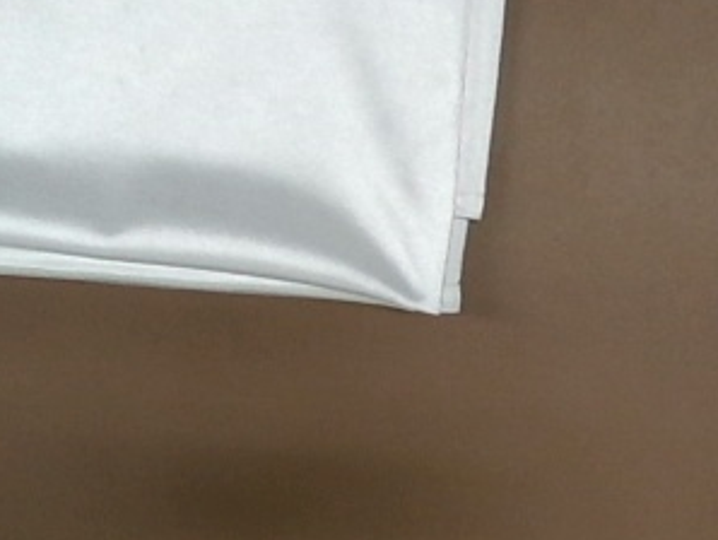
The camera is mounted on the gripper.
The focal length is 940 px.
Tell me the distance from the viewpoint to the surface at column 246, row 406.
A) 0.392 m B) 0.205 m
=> A) 0.392 m
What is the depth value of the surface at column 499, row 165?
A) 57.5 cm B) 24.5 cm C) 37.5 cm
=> C) 37.5 cm
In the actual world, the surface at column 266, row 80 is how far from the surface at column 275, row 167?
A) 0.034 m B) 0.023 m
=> A) 0.034 m
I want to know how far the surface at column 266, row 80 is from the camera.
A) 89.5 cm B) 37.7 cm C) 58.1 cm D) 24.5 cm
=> B) 37.7 cm
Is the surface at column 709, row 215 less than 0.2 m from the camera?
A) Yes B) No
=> B) No
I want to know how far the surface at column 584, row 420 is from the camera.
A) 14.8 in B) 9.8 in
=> A) 14.8 in
